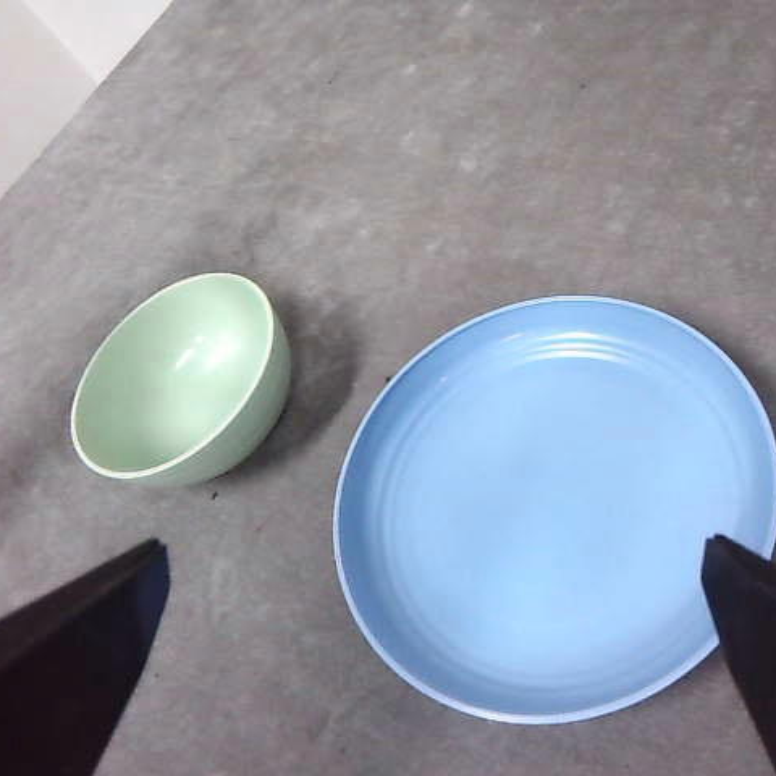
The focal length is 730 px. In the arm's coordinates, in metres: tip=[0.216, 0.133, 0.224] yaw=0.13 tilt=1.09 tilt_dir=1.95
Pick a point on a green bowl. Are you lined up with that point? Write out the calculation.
Green bowl: at (183, 388)
Where the gripper would land, going straight down: (667, 773)
Offset right in the picture ≈ -0.260 m
Offset up in the picture ≈ 0.237 m
Picture right, in the arm's axes = (cos(yaw), sin(yaw)) = (cos(0.13), sin(0.13)) = (0.992, 0.130)
Picture up, in the arm's axes = (-sin(yaw), cos(yaw)) = (-0.130, 0.992)
Move = offset right · picture right + offset up · picture up = -0.260 · (0.992, 0.130) + 0.237 · (-0.130, 0.992) = (-0.289, 0.201) m
New position = tip + move = (0.216, 0.133) + (-0.289, 0.201) = (-0.073, 0.334) m
Distance to move = √((-0.289)² + 0.201²) = 0.352 m
Lined up (within 0.02 m)? 0.352 ≥ 0.02, so no
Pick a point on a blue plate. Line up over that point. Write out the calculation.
Blue plate: at (539, 480)
Where the gripper would land, going straight down: (667, 773)
Offset right in the picture ≈ -0.033 m
Offset up in the picture ≈ 0.123 m
Picture right, in the arm's axes = (cos(yaw), sin(yaw)) = (cos(0.13), sin(0.13)) = (0.992, 0.130)
Picture up, in the arm's axes = (-sin(yaw), cos(yaw)) = (-0.130, 0.992)
Move = offset right · picture right + offset up · picture up = -0.033 · (0.992, 0.130) + 0.123 · (-0.130, 0.992) = (-0.049, 0.118) m
New position = tip + move = (0.216, 0.133) + (-0.049, 0.118) = (0.167, 0.251) m
Distance to move = √((-0.049)² + 0.118²) = 0.128 m
Already lined up (within 0.02 m)? 0.128 ≥ 0.02, so no
